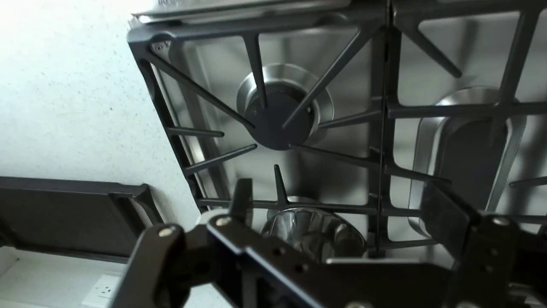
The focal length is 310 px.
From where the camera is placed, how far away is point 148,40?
33.6cm

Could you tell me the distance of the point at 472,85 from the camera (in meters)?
0.334

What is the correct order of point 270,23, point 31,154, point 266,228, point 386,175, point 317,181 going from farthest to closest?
point 31,154
point 317,181
point 266,228
point 386,175
point 270,23

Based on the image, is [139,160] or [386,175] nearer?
[386,175]

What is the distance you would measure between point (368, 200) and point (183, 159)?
263 mm

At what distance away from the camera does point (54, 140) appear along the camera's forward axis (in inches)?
21.28

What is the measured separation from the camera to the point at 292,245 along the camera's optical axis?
0.395 m

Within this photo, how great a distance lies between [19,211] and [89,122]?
35.7cm

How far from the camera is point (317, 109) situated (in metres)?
0.415

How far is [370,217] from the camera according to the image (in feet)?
1.523

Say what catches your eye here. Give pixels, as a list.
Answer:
- lettering (167, 2)

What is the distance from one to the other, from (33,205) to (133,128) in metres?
0.351

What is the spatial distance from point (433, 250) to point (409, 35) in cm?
39.6

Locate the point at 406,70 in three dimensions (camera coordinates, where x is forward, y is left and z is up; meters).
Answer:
(0.338, -0.141, 0.092)

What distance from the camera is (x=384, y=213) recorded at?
41.4 centimetres

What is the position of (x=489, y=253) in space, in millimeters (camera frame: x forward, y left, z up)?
(90, -61, -28)

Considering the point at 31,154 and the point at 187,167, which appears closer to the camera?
the point at 187,167

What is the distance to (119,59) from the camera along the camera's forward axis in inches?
16.22
